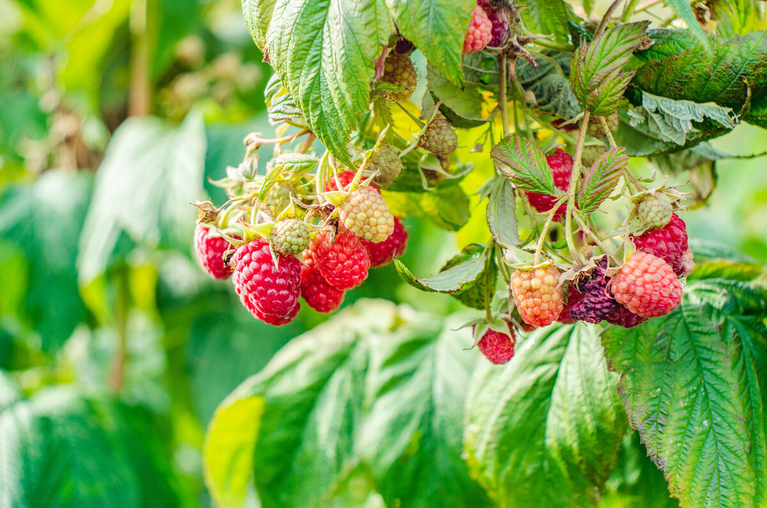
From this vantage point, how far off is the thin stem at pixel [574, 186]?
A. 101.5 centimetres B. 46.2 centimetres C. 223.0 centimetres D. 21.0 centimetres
D.
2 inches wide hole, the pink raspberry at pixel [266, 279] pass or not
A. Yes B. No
A.
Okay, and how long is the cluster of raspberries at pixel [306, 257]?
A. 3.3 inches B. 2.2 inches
B.
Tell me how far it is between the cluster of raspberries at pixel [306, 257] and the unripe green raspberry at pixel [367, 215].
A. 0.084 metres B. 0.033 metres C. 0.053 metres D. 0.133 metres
B.
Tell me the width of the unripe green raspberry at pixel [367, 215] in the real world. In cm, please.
1.6 centimetres
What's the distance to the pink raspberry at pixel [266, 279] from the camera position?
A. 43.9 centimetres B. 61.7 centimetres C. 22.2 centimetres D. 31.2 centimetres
C.
